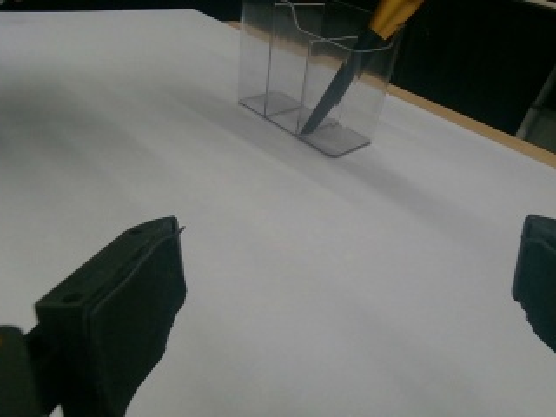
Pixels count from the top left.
### Check whether pixel (337, 244) lies at a greater depth than pixel (370, 362). Answer yes or no.
yes

### Estimate, in the real 3D scene, the distance from the organizer seen at (294, 79) to pixel (284, 146). Tell me briefly.
distance from the organizer seen at (294, 79) to pixel (284, 146) is roughly 2.2 inches

### What's the z-distance of the organizer seen at (294, 79) from the camera? Tell me briefly.
From where the picture was taken, the organizer seen at (294, 79) is about 11.9 inches away.

### So how far away from us is pixel (52, 191) in this picture? Tell me briefly.
Looking through the camera, pixel (52, 191) is about 9.2 inches away.

### Measure the straight-line distance from pixel (52, 191) to pixel (337, 244). Tell me briefly.
distance from pixel (52, 191) to pixel (337, 244) is roughly 6.7 inches

### i need the depth for pixel (284, 146)
Tell me briefly.
The camera sees pixel (284, 146) at a depth of 12.4 inches.

### How far is pixel (471, 264) to pixel (47, 132)? Tell me briefly.
Pixel (47, 132) lies at a distance from pixel (471, 264) of about 12.0 inches.

### Less than 19 inches between the lens and pixel (47, 132)? Answer yes or no.
yes

